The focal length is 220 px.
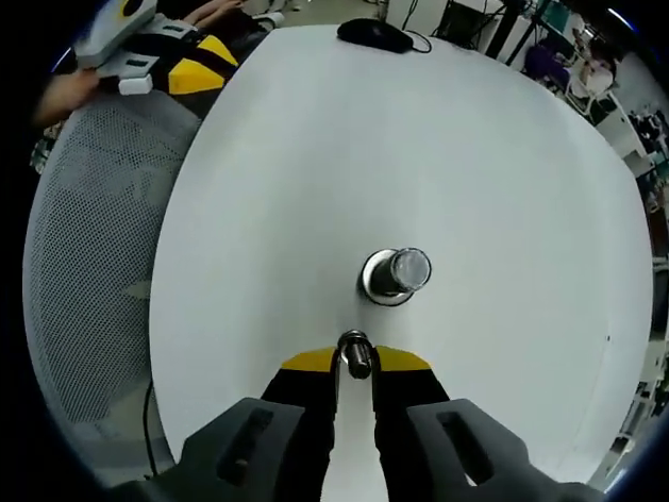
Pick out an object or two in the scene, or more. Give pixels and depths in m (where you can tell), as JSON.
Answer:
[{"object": "thin stud", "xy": [356, 353]}, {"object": "flat ring", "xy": [378, 290]}, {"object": "thick post", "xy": [397, 275], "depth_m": 0.086}]

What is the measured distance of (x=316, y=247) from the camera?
15.7 centimetres

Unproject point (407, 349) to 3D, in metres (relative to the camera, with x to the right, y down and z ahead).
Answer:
(0.050, 0.069, 0.139)

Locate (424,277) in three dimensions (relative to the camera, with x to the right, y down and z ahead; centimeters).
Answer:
(3.6, 1.0, 8.4)

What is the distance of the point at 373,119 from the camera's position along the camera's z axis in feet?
0.586

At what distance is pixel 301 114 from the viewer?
18.4cm

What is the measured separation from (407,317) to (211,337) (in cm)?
14.8

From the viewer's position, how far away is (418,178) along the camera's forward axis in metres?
0.165

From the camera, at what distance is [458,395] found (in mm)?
128

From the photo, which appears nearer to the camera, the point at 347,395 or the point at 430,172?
the point at 347,395

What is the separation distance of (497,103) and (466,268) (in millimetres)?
238

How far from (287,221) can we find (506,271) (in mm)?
182

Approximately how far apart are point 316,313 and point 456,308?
0.101 m

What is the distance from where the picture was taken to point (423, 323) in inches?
5.60

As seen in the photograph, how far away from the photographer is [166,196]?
7.07 inches

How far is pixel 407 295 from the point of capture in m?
0.130

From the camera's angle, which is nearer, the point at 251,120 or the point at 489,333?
the point at 489,333

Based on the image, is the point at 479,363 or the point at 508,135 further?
the point at 508,135
